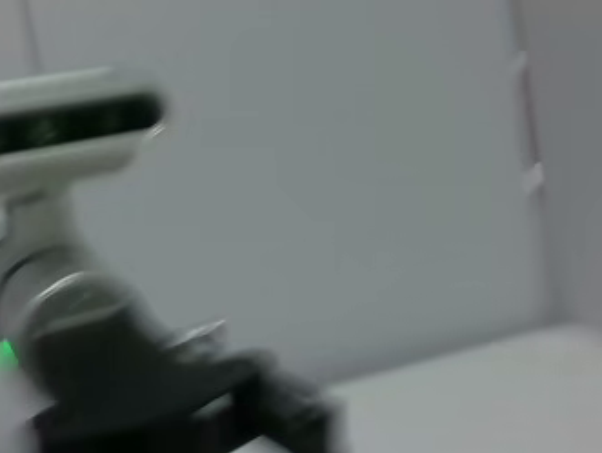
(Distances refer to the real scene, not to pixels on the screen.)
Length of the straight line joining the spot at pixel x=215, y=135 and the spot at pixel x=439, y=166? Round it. 0.20 m
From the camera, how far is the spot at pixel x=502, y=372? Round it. 0.89 m
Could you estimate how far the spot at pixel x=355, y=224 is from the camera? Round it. 0.92 m
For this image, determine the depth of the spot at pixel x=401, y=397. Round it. 0.87 m
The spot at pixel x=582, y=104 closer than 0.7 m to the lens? no
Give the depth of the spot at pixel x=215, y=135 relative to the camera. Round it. 0.88 m
